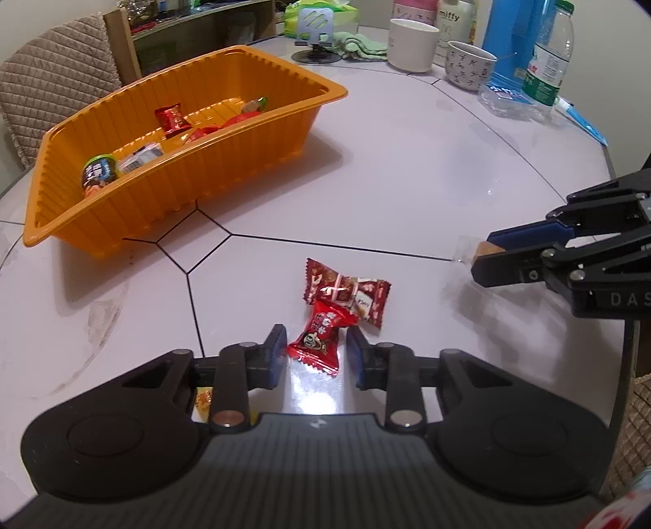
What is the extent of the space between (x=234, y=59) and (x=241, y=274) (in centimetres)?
28.7

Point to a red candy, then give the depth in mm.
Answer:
(319,339), 164 mm

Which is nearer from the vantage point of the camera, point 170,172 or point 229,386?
point 229,386

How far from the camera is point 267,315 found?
0.184 m

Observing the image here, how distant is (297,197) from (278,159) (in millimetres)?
49

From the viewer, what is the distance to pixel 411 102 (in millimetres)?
354

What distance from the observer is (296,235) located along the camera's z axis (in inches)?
8.68

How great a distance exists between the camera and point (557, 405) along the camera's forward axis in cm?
5.0

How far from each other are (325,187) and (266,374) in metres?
0.184

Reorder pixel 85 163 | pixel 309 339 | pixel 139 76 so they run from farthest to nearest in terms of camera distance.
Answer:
pixel 139 76
pixel 85 163
pixel 309 339

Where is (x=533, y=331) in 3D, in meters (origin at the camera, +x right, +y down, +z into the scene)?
(0.158, 0.054, 0.176)

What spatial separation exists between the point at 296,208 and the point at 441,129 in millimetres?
216

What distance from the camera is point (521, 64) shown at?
364 millimetres

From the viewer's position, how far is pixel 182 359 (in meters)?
0.087

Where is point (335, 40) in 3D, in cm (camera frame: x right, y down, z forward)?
(3.0, -38.9, 44.4)

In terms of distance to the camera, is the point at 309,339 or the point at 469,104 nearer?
the point at 309,339

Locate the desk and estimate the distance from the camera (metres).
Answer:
(407, 183), 0.257 metres

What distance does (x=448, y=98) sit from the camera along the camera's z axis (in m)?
0.375

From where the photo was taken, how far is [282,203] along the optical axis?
239 millimetres
